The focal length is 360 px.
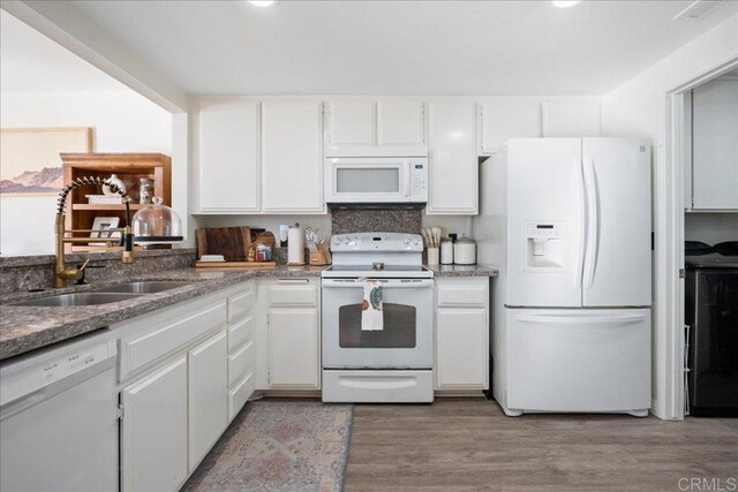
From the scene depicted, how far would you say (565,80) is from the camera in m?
2.54

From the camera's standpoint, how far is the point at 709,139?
2408 mm

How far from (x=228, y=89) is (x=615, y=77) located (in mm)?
2817

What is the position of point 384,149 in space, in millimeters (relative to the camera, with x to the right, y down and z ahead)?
(118, -734, 2695)

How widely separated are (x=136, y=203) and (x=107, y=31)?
5.32 feet

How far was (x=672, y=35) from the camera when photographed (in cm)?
197

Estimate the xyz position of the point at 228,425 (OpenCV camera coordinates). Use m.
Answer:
(-0.81, 1.04, 2.06)

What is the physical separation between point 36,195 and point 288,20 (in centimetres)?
302

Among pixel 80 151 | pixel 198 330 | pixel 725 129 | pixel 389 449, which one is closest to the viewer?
pixel 198 330

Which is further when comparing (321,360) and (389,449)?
(321,360)

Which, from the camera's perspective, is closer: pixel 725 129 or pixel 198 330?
pixel 198 330

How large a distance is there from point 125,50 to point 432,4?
182 centimetres

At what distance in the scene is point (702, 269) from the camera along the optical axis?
2.22 m

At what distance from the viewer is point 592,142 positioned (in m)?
2.19

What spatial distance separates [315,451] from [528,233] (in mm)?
1782

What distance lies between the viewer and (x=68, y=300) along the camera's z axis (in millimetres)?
1538

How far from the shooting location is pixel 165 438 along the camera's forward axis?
136 centimetres

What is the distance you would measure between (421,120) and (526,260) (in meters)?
1.34

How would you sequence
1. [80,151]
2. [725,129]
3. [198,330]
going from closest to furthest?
1. [198,330]
2. [725,129]
3. [80,151]

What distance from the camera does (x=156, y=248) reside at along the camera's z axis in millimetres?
2744

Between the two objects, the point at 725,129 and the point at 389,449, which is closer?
the point at 389,449

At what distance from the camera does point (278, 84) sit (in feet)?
8.64

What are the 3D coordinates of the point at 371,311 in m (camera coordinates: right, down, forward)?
(0.02, 0.44, 2.36)
